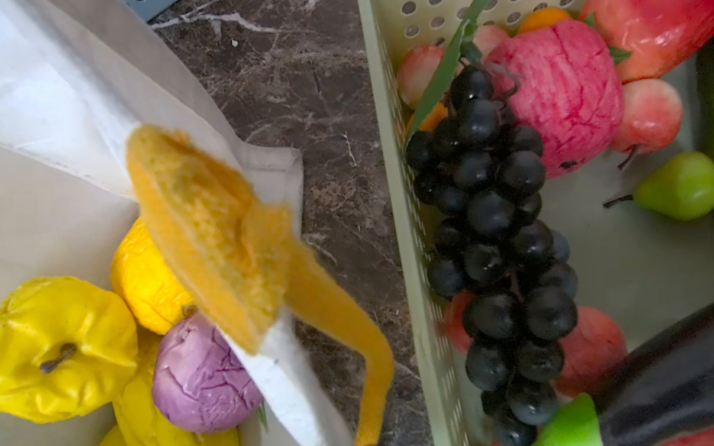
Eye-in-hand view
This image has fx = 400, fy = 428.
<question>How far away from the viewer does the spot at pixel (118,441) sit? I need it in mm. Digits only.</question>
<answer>213</answer>
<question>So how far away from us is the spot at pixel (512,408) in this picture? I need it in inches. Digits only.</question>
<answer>6.3</answer>
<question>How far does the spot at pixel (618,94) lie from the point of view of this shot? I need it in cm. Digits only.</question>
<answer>18.4</answer>
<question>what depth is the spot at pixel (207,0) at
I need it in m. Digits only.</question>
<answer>0.333</answer>
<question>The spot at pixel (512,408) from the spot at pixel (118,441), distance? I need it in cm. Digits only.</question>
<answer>20.7</answer>
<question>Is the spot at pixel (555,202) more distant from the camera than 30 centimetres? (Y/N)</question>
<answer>N</answer>
